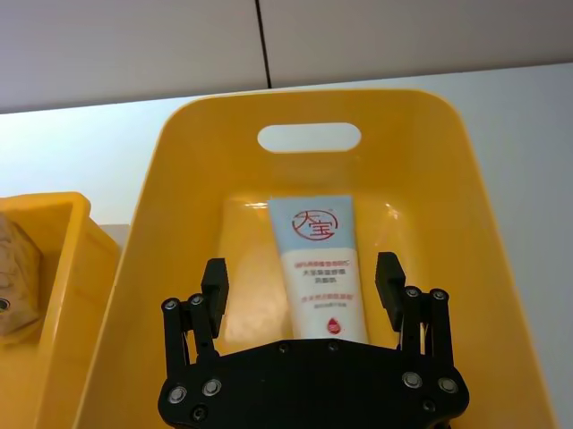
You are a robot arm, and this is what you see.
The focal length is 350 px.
the light-blue tube at pixel (315, 259) depth from viewpoint (inches): 11.8
the deep yellow bin at pixel (171, 179) z-depth (inches): 9.9
the spot at (460, 155) z-depth (inches): 9.3
the spot at (490, 332) / the light-blue tube at pixel (315, 259) distance (inches): 5.5
the spot at (462, 76) depth value (inches): 17.0
the spot at (293, 286)/the spot at (533, 393) closer to camera: spot at (533, 393)
the spot at (406, 391) depth (inches): 4.0
range to the spot at (490, 332) (inches): 7.9
